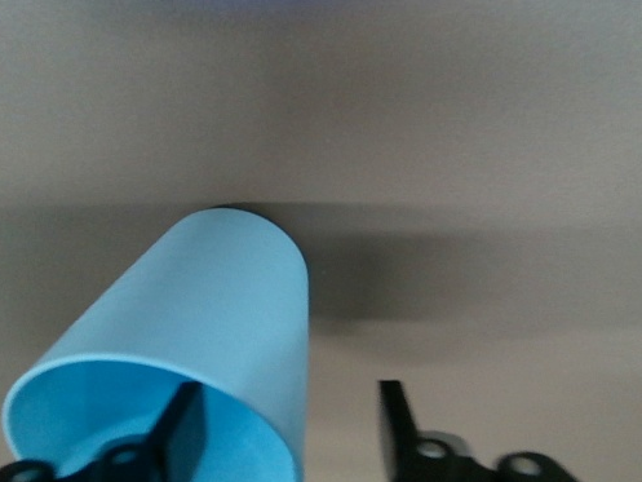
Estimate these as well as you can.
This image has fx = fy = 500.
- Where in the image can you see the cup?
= [187, 353]
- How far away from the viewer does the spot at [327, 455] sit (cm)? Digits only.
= 25.9
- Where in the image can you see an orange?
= not in frame
